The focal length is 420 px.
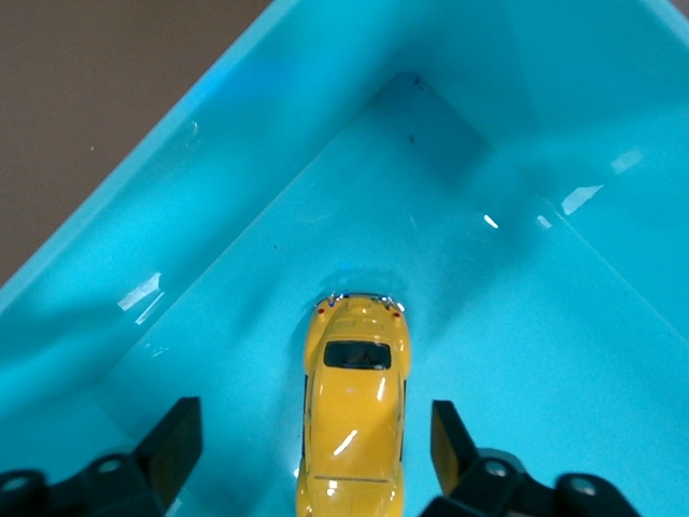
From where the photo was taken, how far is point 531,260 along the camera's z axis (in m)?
0.197

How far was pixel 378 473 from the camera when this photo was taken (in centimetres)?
17.0

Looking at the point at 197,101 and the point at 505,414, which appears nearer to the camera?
the point at 197,101

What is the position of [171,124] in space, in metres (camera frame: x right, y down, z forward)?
(-0.040, -0.031, 0.096)

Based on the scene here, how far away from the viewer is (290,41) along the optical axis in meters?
0.104

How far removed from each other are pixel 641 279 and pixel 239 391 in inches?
7.62

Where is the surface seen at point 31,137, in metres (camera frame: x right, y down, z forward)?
(-0.152, -0.059, 0.199)

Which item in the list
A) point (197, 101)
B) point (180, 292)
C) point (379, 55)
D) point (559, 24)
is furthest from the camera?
point (180, 292)

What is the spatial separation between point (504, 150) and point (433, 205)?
0.041m

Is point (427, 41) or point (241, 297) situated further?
point (241, 297)

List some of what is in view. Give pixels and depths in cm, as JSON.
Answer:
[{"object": "yellow beetle car", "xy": [353, 415], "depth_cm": 16.7}]

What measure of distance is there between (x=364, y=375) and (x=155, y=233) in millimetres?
94

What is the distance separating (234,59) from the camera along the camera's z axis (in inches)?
3.71

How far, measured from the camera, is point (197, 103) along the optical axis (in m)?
0.095

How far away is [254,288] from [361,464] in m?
0.091

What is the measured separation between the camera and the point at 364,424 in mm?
167

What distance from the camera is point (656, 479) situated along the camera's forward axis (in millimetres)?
198

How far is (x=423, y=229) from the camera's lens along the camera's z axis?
19.8 cm
